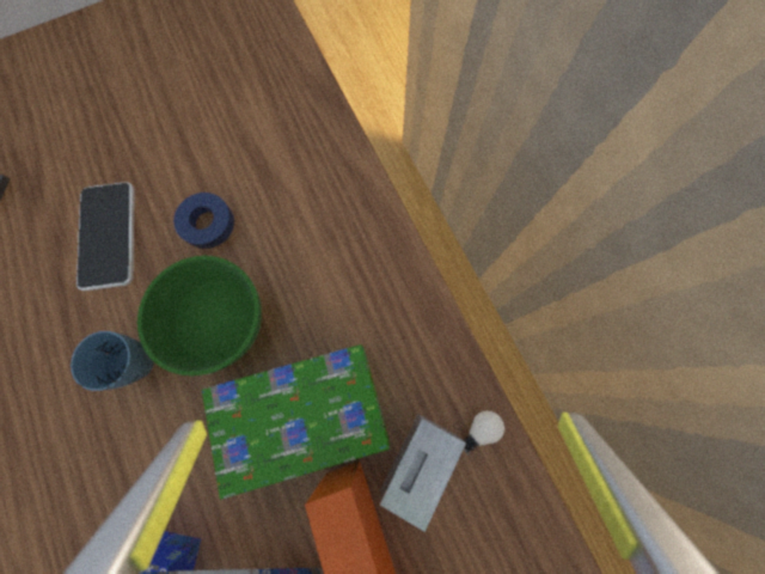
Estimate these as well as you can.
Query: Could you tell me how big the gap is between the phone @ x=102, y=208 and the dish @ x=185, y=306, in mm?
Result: 67 millimetres
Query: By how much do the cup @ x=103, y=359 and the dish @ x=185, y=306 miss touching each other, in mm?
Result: 10 millimetres
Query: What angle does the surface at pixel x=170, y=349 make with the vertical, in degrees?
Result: 19 deg
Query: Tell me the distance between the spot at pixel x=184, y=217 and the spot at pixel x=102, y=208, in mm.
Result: 118 millimetres
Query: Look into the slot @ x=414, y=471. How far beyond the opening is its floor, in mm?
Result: 16 millimetres
